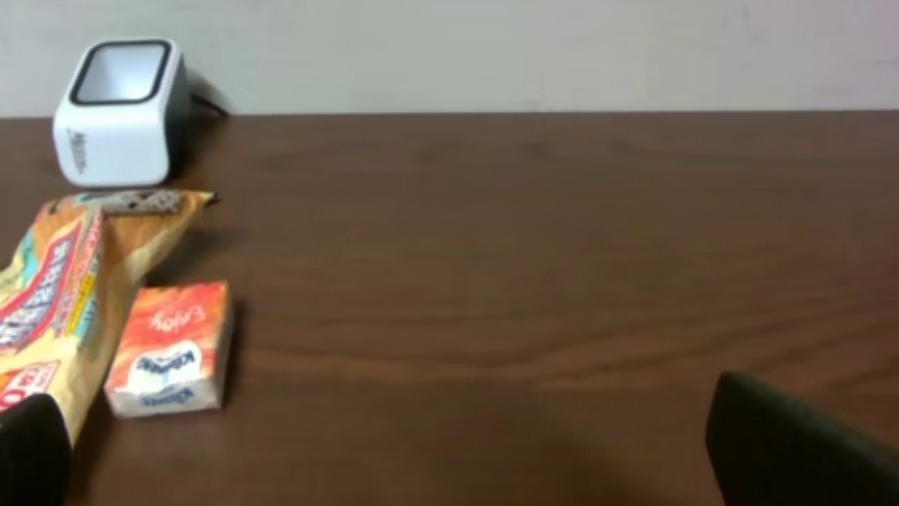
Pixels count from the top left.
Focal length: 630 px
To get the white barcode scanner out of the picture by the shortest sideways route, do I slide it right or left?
left
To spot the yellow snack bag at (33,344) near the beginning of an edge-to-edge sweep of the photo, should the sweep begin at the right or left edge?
left
